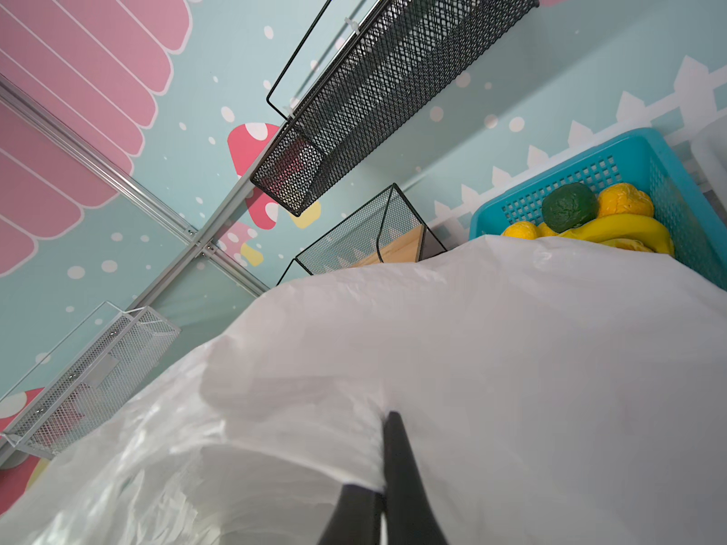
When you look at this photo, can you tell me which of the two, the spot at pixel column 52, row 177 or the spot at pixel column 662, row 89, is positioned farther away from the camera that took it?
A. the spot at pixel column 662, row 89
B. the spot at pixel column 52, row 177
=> B
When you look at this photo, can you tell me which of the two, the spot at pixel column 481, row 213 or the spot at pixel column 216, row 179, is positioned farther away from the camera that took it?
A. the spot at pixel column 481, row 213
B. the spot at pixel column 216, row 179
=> B
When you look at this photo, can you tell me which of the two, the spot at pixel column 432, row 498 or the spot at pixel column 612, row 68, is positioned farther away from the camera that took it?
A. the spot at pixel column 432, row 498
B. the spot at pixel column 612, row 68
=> B
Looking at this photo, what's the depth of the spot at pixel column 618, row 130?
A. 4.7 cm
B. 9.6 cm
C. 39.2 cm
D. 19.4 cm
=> C
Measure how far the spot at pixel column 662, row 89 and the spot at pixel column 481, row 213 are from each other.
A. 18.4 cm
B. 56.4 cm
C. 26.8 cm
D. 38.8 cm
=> C
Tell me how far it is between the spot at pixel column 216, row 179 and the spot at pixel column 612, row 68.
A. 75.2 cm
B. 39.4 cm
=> A
